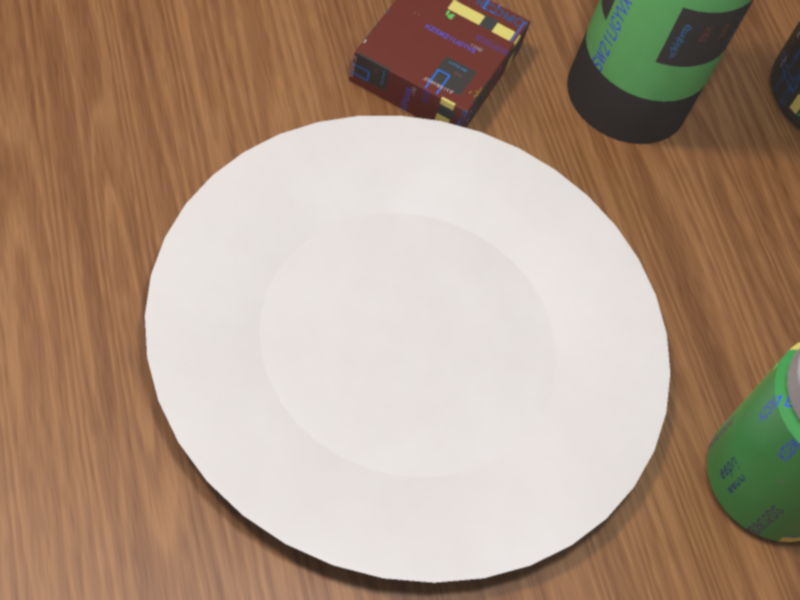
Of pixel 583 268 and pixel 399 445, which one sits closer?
pixel 399 445

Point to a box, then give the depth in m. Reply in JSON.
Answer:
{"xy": [439, 56], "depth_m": 0.746}

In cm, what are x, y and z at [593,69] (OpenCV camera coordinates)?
(11.1, -13.2, 74.7)

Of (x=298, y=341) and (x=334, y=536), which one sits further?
(x=298, y=341)

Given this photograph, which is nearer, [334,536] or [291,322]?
[334,536]

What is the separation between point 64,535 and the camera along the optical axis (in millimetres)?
593

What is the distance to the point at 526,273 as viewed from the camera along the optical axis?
0.706 m

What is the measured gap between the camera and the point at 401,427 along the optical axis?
0.646 meters

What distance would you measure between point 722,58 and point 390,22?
219 mm

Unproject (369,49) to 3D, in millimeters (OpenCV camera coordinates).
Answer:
(-17, -142, 740)

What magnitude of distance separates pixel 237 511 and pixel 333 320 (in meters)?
0.114

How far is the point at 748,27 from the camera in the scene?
84.0cm

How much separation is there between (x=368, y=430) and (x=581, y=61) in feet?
0.867

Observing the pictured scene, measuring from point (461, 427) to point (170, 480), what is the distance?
0.476ft

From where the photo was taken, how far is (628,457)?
646 millimetres

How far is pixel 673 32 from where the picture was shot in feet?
2.271

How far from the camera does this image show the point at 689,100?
29.52 inches

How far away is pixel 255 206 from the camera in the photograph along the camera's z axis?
68.8 cm
